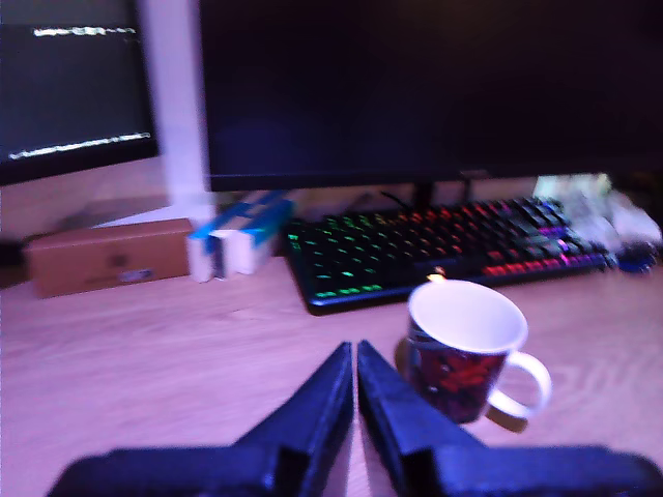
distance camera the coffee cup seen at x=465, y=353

Around 30.3 centimetres.

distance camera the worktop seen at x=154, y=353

Around 39.5 centimetres.

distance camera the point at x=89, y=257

Around 44.6 centimetres.

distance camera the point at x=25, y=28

Around 33.8 centimetres.

